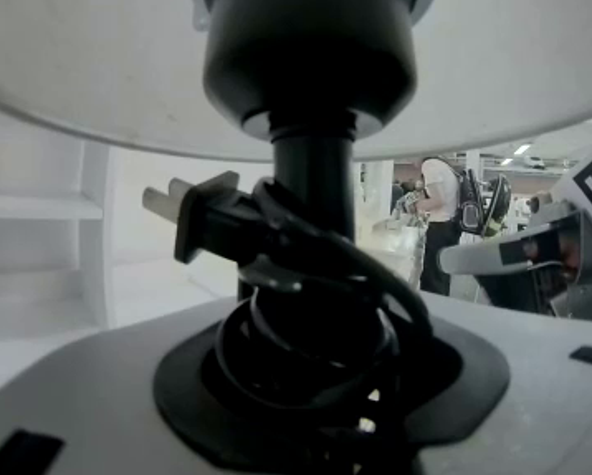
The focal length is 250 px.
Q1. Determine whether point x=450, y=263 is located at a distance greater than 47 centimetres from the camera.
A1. No

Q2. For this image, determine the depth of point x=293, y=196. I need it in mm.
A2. 80 millimetres

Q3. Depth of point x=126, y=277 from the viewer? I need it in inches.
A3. 23.9 inches

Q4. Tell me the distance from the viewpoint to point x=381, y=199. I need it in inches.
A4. 83.8 inches

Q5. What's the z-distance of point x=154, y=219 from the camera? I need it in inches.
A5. 25.8 inches

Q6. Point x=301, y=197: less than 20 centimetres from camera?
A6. Yes

